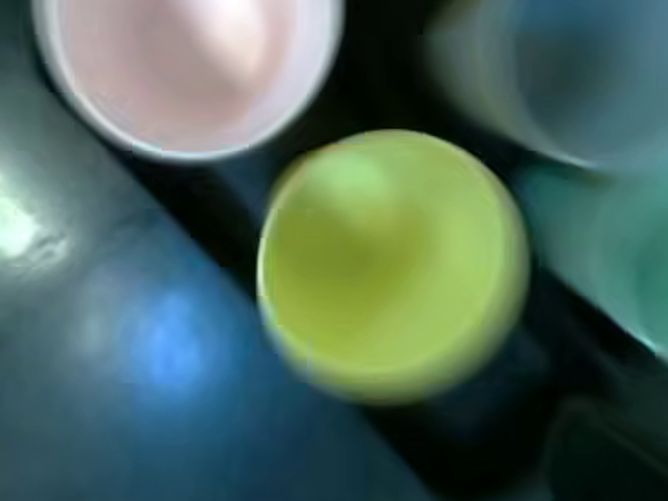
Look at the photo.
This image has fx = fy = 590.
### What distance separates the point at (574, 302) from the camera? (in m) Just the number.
0.307

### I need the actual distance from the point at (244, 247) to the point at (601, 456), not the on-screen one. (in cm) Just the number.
19.1

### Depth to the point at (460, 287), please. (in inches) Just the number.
7.4

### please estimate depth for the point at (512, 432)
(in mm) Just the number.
317

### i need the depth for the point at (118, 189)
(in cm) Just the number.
24.4

